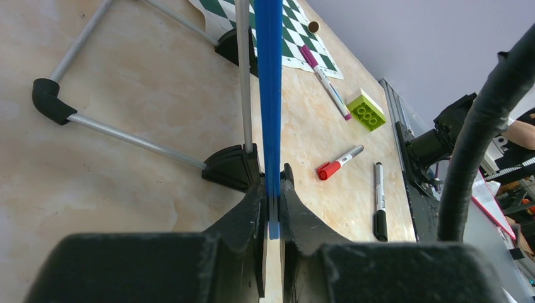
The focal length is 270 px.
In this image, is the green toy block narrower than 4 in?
yes
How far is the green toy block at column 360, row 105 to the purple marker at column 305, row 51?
approx. 5.0 in
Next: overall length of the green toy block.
approx. 2.9 in
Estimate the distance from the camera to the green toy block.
approx. 17.7 in
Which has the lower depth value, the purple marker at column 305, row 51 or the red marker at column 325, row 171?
the red marker
